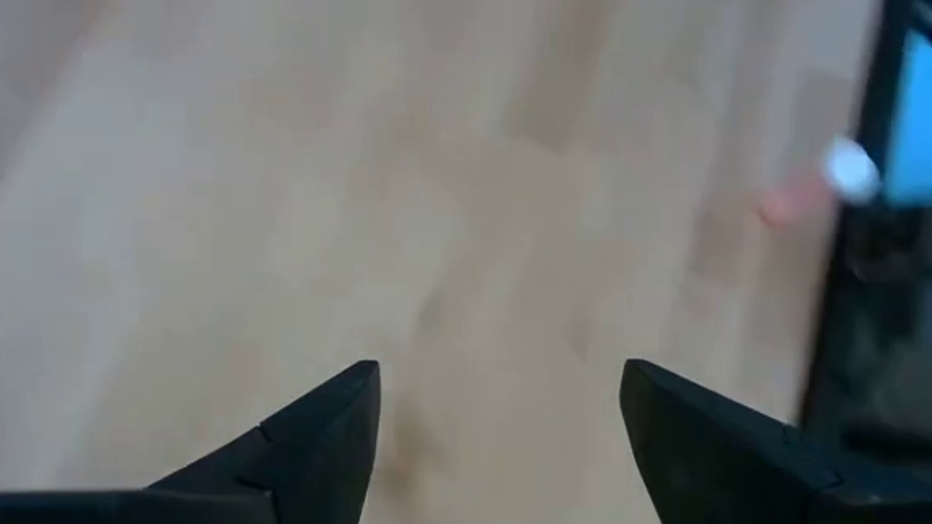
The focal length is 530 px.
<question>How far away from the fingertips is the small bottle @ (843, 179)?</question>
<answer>around 0.277 m</answer>
